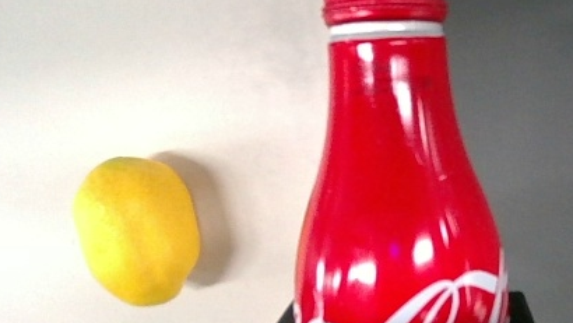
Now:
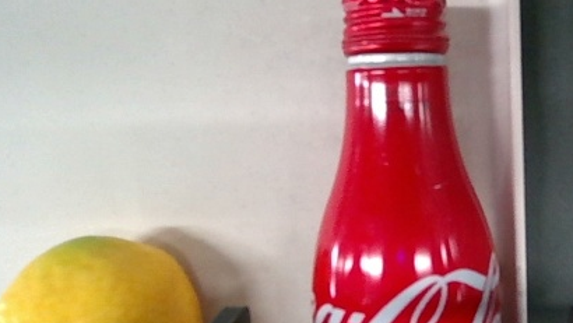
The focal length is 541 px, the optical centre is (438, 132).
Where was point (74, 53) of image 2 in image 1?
[85, 55]
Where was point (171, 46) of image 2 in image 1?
[146, 44]
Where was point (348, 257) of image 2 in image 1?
moved
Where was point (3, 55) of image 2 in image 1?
[38, 60]
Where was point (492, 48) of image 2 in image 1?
hidden
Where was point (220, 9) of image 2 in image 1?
[173, 18]
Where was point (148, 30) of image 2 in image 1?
[130, 35]
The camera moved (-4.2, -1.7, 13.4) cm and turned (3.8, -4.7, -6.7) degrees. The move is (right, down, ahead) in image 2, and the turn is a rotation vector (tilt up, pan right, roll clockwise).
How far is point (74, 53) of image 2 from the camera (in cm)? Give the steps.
Match in image 1: (85, 55)
Lens distortion: small
Without the rotation = (85, 55) rotated by (-3.8, 4.7, 6.7) degrees = (156, 58)
Parallax in x = 156 − 74 = 82 px
Pixels from centre = 156 − 438 = -282 px
Depth = (focal length × move right − pixels from centre × move ahead) ÷ parallax = (541 × (-4.2) − (-282) × 13.4) ÷ 82 = (-2272.2 − (-3778.8)) ÷ 82 = 1506.6 ÷ 82 = 18.4 cm
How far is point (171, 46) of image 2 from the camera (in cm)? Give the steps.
Match in image 1: (146, 44)
Lens distortion: small
Without the rotation = (146, 44) rotated by (-3.8, 4.7, 6.7) degrees = (213, 54)
Parallax in x = 213 − 171 = 42 px
Pixels from centre = 213 − 438 = -225 px
Depth = (focal length × move right − pixels from centre × move ahead) ÷ parallax = (541 × (-4.2) − (-225) × 13.4) ÷ 42 = (-2272.2 − (-3015)) ÷ 42 = 742.8 ÷ 42 = 17.7 cm
